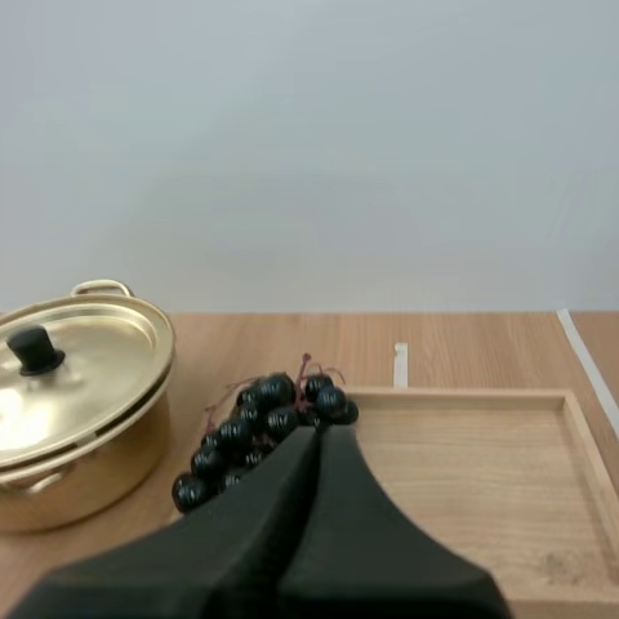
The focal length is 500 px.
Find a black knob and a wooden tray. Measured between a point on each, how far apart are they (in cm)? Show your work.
Black knob: pixel (31, 344), depth ≈ 31.3 cm
Wooden tray: pixel (495, 471), depth ≈ 32.9 cm
Difference in the image plane ≈ 30.7 cm
Depth difference = 32.9 - 31.3 = 1.6 cm
Straight-line distance = √(difference in the image plane² + depth difference²) = √(30.7² + 1.6²) = 30.7 cm
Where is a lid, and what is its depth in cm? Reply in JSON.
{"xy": [57, 368], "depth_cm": 32.5}
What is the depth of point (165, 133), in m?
0.43
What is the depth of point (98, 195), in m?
0.47
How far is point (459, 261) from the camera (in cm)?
48.4
